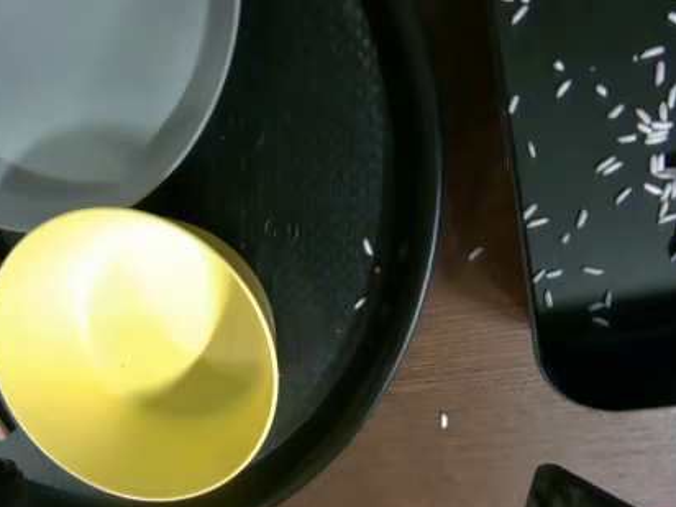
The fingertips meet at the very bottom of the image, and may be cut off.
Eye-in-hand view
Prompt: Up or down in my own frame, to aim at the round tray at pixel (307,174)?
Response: Aiming the end effector at the round tray at pixel (307,174) requires, in the camera image, a move up.

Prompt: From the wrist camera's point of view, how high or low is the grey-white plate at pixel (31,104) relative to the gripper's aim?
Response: The up/down offset of the grey-white plate at pixel (31,104) from the tool axis, in the end effector's frame, is 51 mm up.

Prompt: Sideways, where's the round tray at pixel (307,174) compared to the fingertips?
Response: The horizontal offset in the image from the tool tip to the round tray at pixel (307,174) is 13 mm right.

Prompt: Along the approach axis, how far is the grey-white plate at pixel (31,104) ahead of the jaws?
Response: Along where the gripper points, the separation between its tips and the grey-white plate at pixel (31,104) is 170 mm.

